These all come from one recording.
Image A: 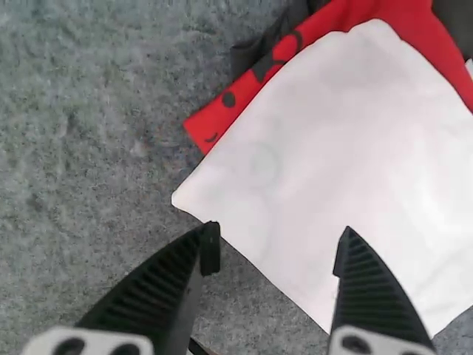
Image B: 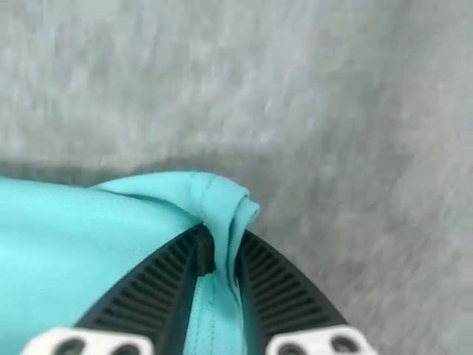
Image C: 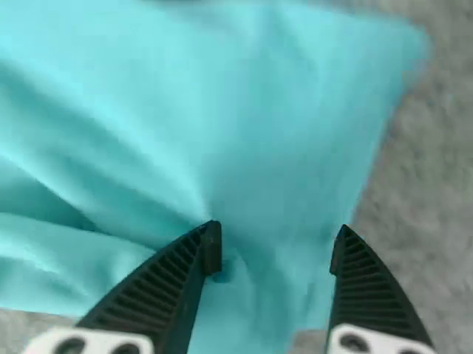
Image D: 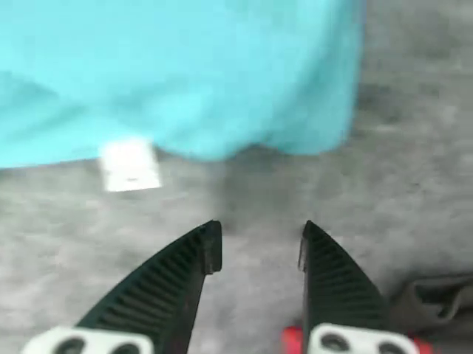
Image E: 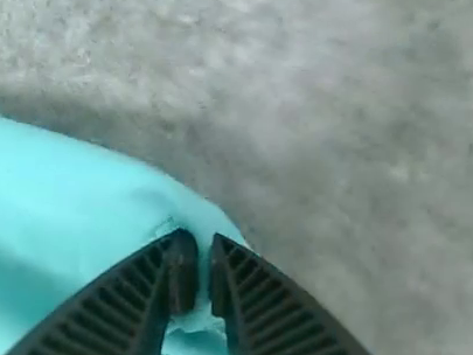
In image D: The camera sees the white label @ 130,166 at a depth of 113 millimeters.
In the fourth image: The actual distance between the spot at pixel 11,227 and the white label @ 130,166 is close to 57 millimeters.
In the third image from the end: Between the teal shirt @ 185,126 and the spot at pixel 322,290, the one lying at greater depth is the spot at pixel 322,290.
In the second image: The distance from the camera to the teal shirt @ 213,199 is 118 millimeters.
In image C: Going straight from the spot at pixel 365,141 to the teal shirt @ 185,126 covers 69 millimeters.
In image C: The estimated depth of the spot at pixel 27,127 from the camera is 114 millimeters.
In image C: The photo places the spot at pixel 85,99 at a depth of 115 millimeters.
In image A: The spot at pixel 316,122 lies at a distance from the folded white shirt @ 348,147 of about 22 millimeters.
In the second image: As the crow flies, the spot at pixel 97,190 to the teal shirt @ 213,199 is 43 millimeters.
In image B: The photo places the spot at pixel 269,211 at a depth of 137 millimeters.
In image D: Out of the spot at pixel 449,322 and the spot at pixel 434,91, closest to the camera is the spot at pixel 434,91.
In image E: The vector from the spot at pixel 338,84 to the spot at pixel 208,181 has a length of 50 millimeters.
